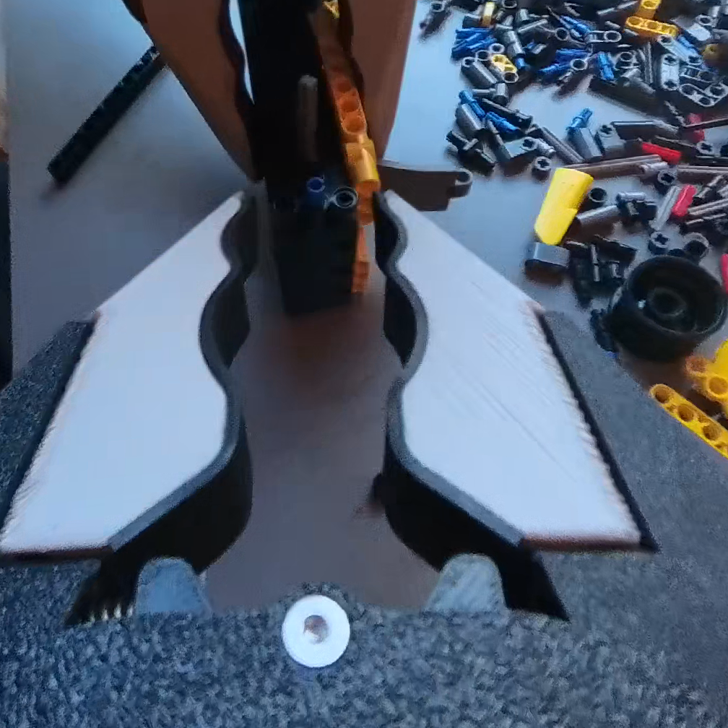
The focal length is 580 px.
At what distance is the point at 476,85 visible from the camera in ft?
0.834

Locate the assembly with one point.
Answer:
(288, 76)

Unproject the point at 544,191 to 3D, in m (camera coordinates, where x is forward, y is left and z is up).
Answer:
(0.235, -0.073, 0.073)

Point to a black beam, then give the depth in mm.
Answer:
(108, 120), 246 mm

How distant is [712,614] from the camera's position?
0.065 meters

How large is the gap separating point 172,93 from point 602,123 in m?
0.200

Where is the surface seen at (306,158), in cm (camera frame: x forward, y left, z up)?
(15.9, 1.7, 6.0)

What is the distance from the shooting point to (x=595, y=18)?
267 millimetres

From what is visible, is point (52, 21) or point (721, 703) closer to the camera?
point (721, 703)

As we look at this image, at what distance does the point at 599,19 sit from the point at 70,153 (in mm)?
258

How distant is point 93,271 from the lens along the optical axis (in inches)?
8.86

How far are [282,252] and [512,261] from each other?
96 millimetres

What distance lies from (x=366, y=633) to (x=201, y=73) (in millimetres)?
154

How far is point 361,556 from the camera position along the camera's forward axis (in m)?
0.190

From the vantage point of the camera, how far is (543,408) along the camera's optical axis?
83 mm

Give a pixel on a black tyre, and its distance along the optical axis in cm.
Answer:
(667, 304), 20.5 cm

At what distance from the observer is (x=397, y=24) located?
15.2 centimetres

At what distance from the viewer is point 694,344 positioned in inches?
7.71
